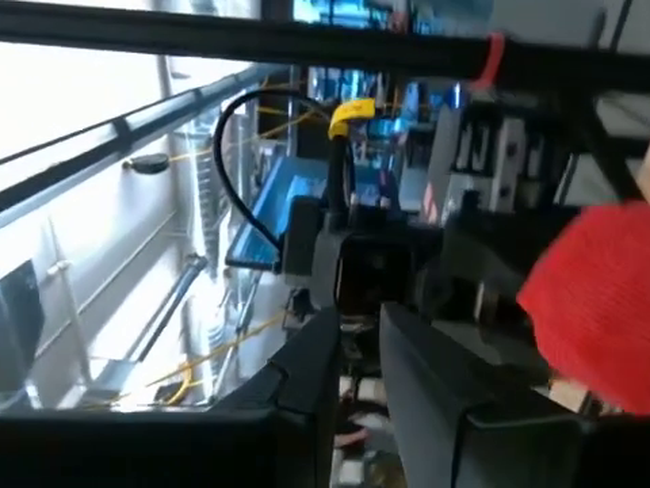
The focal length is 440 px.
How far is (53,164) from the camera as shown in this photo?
5.327ft

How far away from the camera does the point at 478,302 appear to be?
0.214 metres

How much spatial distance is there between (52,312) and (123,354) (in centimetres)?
96.1

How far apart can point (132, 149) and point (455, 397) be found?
2.420 meters

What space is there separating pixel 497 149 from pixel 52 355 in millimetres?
3329

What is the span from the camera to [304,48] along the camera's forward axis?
1.421 ft

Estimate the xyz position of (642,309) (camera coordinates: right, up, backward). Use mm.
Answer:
(75, -15, -102)

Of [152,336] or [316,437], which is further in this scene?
[152,336]

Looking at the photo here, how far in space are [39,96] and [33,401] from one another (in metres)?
1.557

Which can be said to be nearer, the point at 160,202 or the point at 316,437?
the point at 316,437

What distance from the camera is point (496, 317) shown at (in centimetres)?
21.3

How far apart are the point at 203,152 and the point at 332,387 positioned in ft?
14.650

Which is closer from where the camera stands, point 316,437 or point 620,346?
point 316,437

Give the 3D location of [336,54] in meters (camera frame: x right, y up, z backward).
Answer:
(0.011, 0.185, -0.430)

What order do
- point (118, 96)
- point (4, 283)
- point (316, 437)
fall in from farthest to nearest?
point (118, 96) → point (4, 283) → point (316, 437)

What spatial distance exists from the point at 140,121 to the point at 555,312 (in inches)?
98.86

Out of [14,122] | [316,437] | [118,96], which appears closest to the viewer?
[316,437]

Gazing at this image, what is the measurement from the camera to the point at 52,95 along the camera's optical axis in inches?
93.97

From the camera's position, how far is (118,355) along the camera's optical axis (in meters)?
3.588

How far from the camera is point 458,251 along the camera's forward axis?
0.655ft

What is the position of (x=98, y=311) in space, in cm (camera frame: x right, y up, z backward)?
(-173.0, -51.2, -331.9)

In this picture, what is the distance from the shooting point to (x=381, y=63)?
428 millimetres

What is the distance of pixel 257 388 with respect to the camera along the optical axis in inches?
2.50
